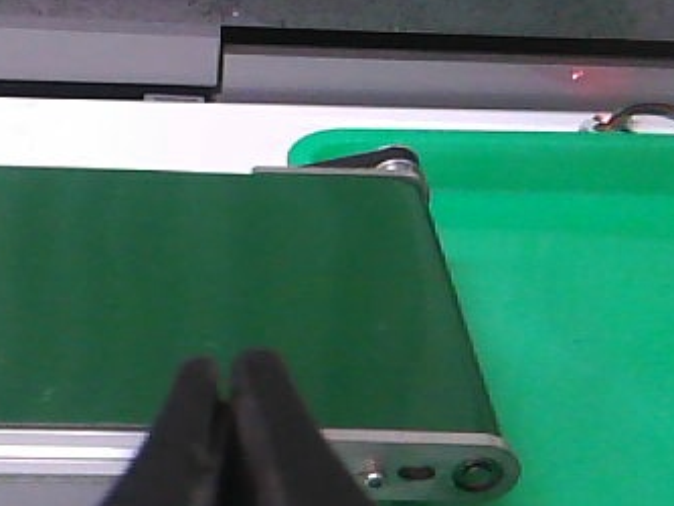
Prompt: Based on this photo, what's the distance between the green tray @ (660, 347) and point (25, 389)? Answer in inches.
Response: 12 inches

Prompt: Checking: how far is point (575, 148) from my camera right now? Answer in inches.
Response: 22 inches

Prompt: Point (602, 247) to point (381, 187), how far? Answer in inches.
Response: 6 inches

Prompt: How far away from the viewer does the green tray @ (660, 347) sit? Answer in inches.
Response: 19 inches

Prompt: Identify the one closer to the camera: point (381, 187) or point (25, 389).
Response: Point (25, 389)

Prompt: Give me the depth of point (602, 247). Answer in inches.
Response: 21 inches

